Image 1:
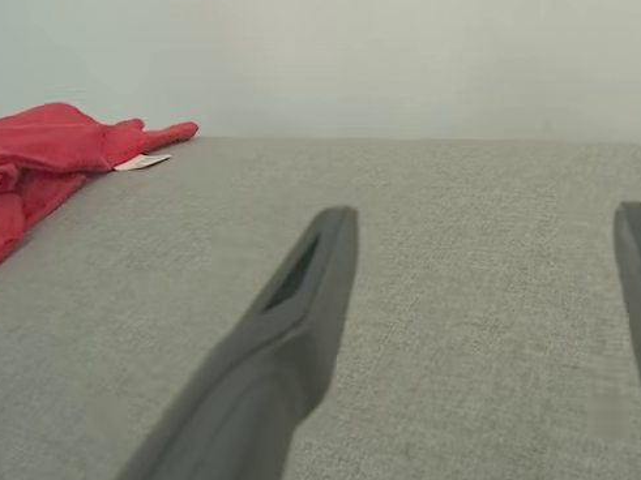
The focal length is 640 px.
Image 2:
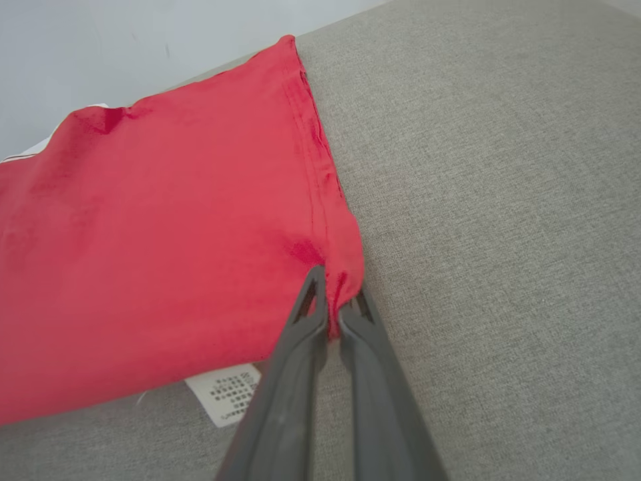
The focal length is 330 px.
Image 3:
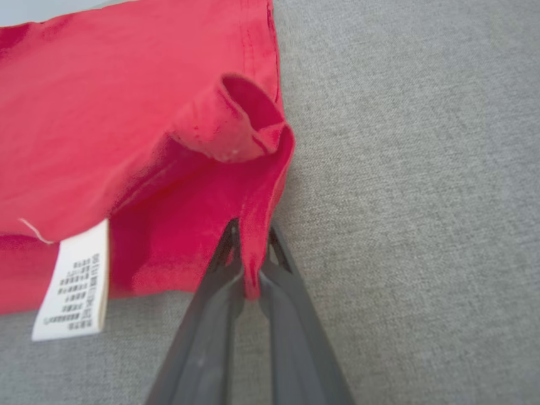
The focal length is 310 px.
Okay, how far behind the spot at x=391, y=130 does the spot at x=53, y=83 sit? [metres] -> Around 0.078 m deeper.
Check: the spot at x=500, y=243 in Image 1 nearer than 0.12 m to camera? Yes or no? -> No.
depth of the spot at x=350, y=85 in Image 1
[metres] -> 0.632 m.
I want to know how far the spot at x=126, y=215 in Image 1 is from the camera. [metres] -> Close to 0.436 m.
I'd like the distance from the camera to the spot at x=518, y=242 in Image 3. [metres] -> It's roughly 0.099 m from the lens.
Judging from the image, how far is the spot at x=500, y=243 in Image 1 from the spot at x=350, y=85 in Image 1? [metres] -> Close to 0.382 m.
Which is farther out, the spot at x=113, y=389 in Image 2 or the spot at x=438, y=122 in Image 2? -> Looks like the spot at x=438, y=122 in Image 2.
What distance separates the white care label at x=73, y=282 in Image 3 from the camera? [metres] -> Maybe 0.098 m.
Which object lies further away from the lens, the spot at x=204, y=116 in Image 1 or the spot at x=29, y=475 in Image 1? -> The spot at x=204, y=116 in Image 1 is the farther one.
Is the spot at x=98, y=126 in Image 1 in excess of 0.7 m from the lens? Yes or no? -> No.
